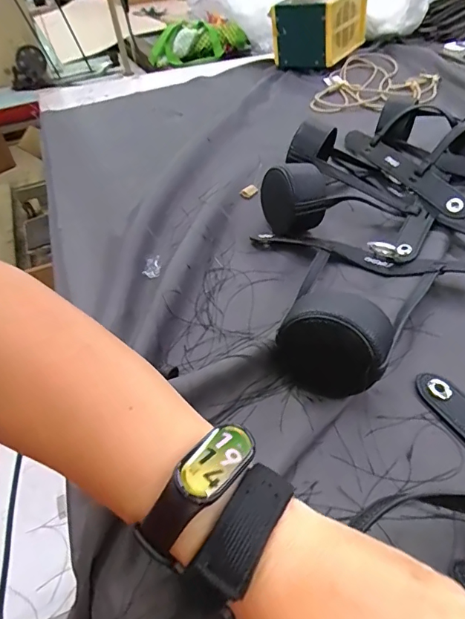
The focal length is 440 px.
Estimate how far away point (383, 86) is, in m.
0.836
